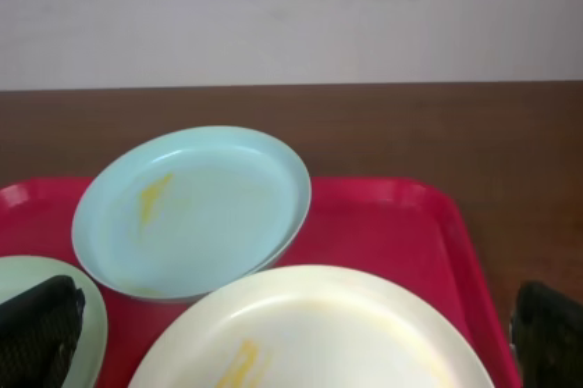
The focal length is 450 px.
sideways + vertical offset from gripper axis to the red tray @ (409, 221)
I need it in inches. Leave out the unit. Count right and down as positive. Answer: [3.7, 5.7]
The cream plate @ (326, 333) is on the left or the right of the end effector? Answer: right
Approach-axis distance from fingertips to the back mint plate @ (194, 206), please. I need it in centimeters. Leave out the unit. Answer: 25.2
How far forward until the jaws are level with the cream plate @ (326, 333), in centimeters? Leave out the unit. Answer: 12.7
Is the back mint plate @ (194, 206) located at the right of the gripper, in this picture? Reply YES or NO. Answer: NO
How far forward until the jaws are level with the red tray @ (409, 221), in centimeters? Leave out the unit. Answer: 23.4
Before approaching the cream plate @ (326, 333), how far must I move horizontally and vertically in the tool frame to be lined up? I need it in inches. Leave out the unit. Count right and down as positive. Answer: [0.7, 5.9]
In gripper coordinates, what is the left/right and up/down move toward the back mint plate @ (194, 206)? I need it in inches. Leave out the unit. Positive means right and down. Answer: [-3.4, 5.6]
